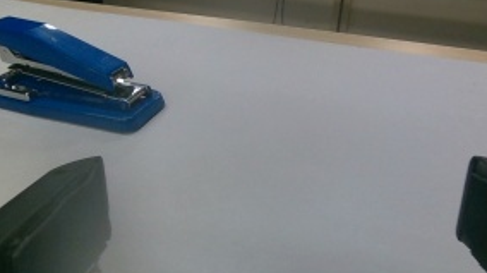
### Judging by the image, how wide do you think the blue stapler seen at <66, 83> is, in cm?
Just about 5.7 cm.

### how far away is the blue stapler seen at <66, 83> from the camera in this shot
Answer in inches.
10.5 in.

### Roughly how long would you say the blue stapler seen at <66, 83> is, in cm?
Looks like 12.2 cm.

